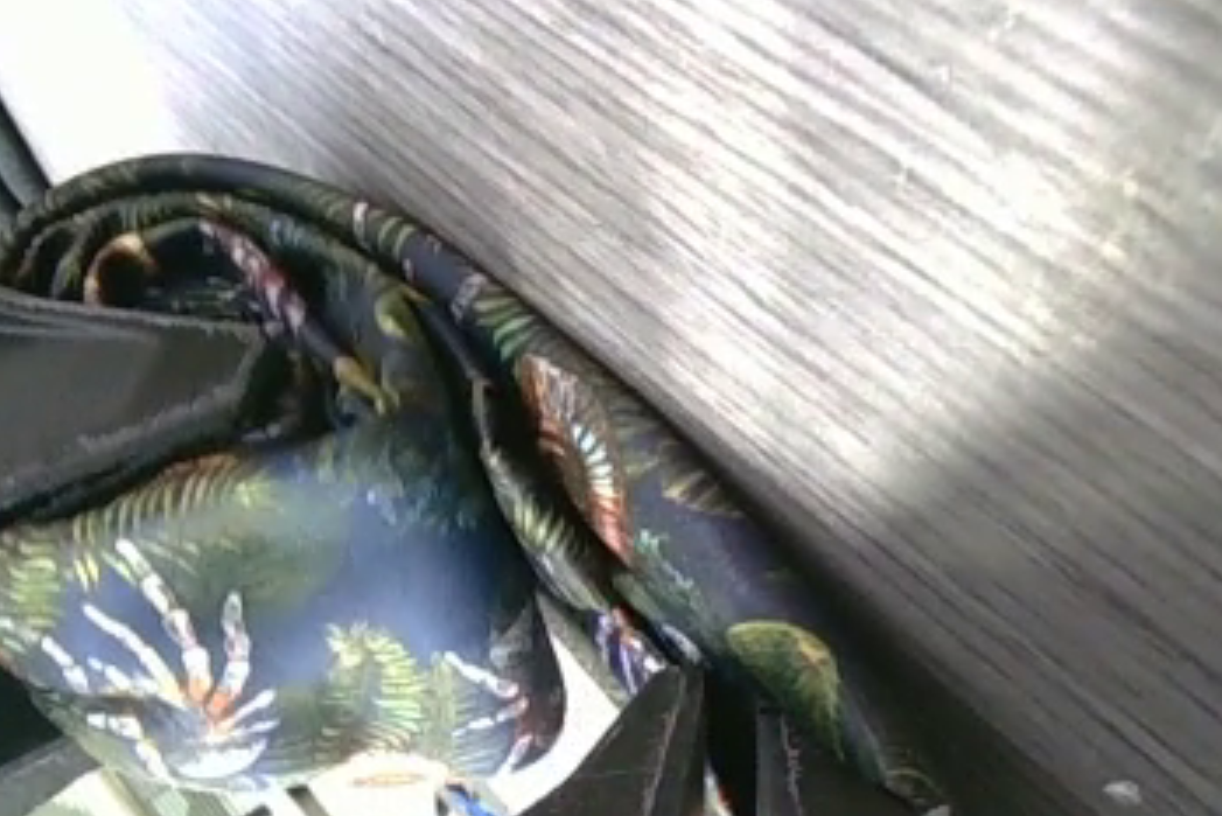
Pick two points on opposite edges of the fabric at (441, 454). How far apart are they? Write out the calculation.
Real size ≈ 5.9 cm
Edge pixels: (434, 760), (447, 245)
Size in the image = √((447 − 434)² + (760 − 245)²) = 515 px
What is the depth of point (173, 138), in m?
0.220
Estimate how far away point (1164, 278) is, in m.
0.071
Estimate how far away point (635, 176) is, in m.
0.108
